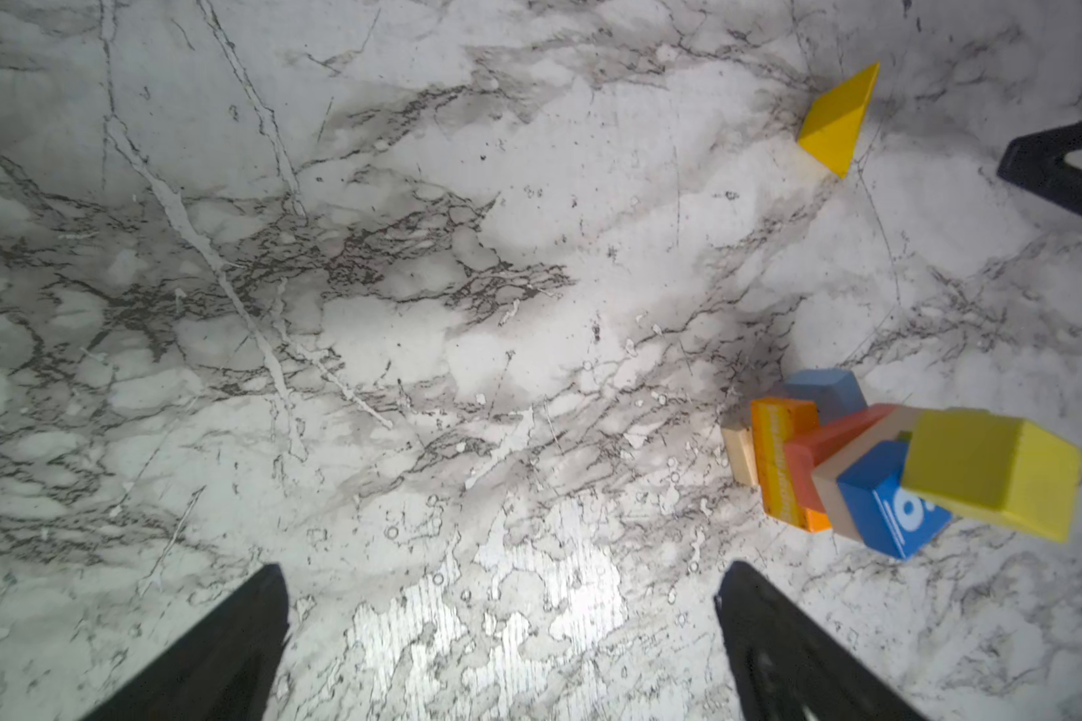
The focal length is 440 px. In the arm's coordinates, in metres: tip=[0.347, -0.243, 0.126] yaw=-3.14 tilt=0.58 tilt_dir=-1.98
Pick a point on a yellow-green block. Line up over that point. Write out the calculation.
Yellow-green block: at (986, 463)
Where the gripper would land: (432, 468)
Error right in the image ≈ 0.169 m
Error up in the image ≈ 0.015 m
Image right, in the arm's axes = (cos(yaw), sin(yaw)) = (cos(-3.14), sin(-3.14)) = (-1.000, -0.002)
Image up, in the arm's axes = (-sin(yaw), cos(yaw)) = (0.002, -1.000)
Move = error right × image right + error up × image up = 0.169 × (-1.000, -0.002) + 0.015 × (0.002, -1.000) = (-0.169, -0.015) m
Target = tip + move = (0.347, -0.243) + (-0.169, -0.015) = (0.178, -0.258) m
Length of the move = √((-0.169)² + (-0.015)²) = 0.170 m
Lined up already (within 0.02 m)? 0.170 ≥ 0.02, so no
